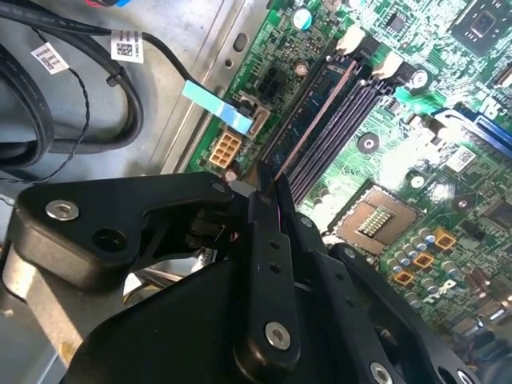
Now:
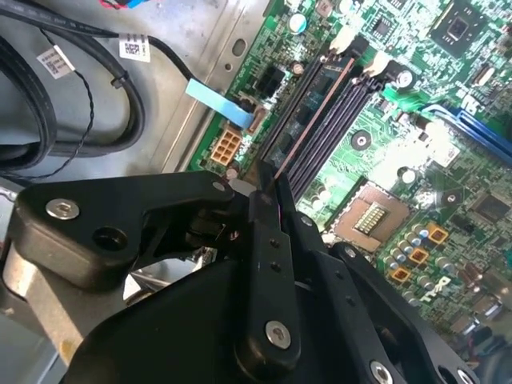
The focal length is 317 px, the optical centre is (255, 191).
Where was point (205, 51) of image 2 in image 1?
[204, 45]
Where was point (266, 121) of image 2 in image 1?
[267, 121]
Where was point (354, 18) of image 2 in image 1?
[365, 12]
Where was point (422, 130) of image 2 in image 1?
[435, 134]
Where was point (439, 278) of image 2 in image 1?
[444, 281]
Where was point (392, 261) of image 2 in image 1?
[395, 264]
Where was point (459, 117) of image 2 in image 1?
[477, 122]
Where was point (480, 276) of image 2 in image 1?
[487, 282]
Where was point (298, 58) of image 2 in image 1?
[302, 55]
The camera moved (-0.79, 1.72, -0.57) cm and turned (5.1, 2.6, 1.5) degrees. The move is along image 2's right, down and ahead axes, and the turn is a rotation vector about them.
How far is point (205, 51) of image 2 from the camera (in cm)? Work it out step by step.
Same point in image 1: (204, 45)
Lens distortion: small
Corrected for the turn = (204, 45) rotated by (-5.1, -2.6, -1.5) degrees = (188, 78)
Disparity in y = 78 − 51 = 27 px
Pixels from centre = 78 − 191 = -113 px
Depth = (focal length × move down − pixels from centre × move ahead) ÷ disparity = (317 × 1.72 − (-113) × (-0.57)) ÷ 27 = (545.24 − 64.41) ÷ 27 = 480.83 ÷ 27 = 17.8 cm
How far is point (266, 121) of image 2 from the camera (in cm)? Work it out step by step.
Same point in image 1: (267, 121)
Lens distortion: small
Corrected for the turn = (267, 121) rotated by (-5.1, -2.6, -1.5) degrees = (251, 150)
Disparity in y = 150 − 121 = 29 px
Pixels from centre = 150 − 191 = -41 px
Depth = (focal length × move down − pixels from centre × move ahead) ÷ disparity = (317 × 1.72 − (-41) × (-0.57)) ÷ 29 = (545.24 − 23.37) ÷ 29 = 521.87 ÷ 29 = 18.0 cm
